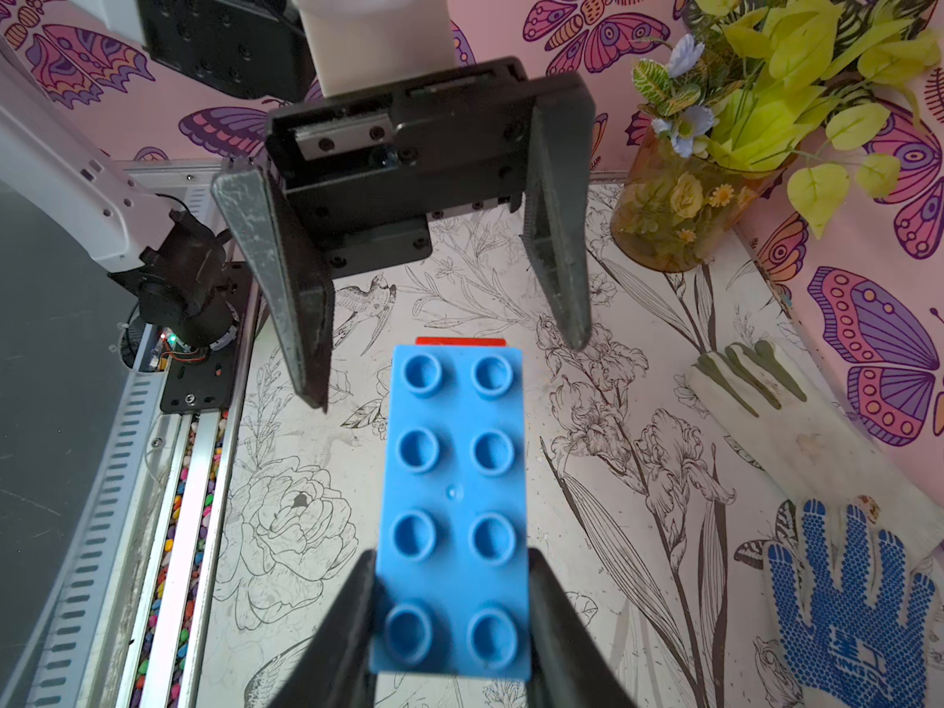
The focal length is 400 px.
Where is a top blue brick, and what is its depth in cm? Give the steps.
Pixel: (454, 600)
Endpoints: (382, 506), (525, 514)
Size in pixels = sqrt((525 - 382)**2 + (514 - 506)**2) = 143 px
Actual size ~ 3.0 cm
Depth = focal length * actual size / size in pixels = 400 * 3.0 / 143 = 8.4 cm
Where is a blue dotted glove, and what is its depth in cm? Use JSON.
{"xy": [855, 650], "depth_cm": 35.7}
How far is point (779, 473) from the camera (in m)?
0.428
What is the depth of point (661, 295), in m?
0.549
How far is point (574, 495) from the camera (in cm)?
41.5
